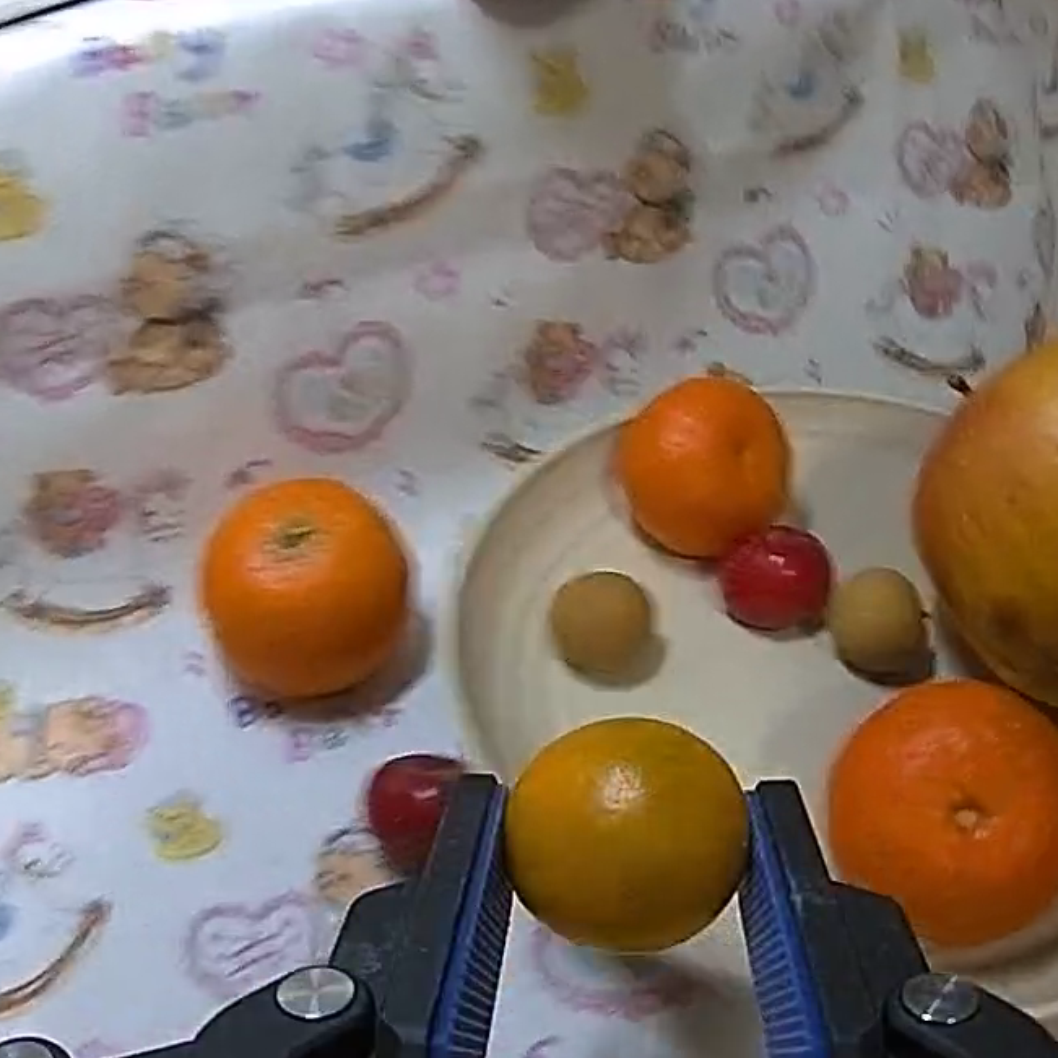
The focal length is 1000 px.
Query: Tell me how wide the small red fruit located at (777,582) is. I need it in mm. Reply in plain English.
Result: Somewhere near 27 millimeters.
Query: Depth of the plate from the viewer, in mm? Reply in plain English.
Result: Roughly 225 millimeters from the viewpoint.
